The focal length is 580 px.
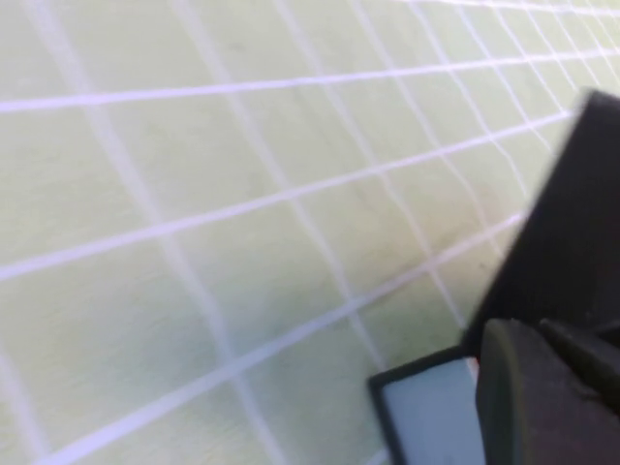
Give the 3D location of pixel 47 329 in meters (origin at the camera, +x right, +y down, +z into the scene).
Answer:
(-0.053, 0.019, 0.122)

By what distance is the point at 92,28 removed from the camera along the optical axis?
16.3cm

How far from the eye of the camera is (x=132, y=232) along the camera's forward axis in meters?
0.143

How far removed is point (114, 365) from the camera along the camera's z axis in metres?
0.127

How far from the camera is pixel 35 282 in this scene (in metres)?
0.125

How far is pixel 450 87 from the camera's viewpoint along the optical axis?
0.906ft

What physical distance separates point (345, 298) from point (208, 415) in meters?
0.058

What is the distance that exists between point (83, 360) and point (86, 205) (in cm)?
3.7

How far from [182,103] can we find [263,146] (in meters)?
0.028

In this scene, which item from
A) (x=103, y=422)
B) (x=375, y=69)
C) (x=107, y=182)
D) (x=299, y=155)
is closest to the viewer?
(x=103, y=422)

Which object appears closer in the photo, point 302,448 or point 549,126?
point 302,448

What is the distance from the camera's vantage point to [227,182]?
169mm

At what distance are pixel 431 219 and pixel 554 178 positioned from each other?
9.4 cm

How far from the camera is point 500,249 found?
0.244 metres

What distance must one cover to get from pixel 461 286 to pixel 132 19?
0.143 meters

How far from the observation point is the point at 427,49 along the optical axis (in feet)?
0.911

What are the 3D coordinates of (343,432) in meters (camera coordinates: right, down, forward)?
(0.010, 0.051, 0.157)

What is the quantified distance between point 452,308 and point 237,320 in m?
0.091

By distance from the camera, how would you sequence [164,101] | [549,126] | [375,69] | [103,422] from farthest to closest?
[549,126]
[375,69]
[164,101]
[103,422]

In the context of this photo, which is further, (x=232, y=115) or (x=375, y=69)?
(x=375, y=69)

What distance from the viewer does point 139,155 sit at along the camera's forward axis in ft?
0.507

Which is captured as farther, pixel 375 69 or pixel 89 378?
pixel 375 69

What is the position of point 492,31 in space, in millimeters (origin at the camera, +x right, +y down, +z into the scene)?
(105, -118, 333)
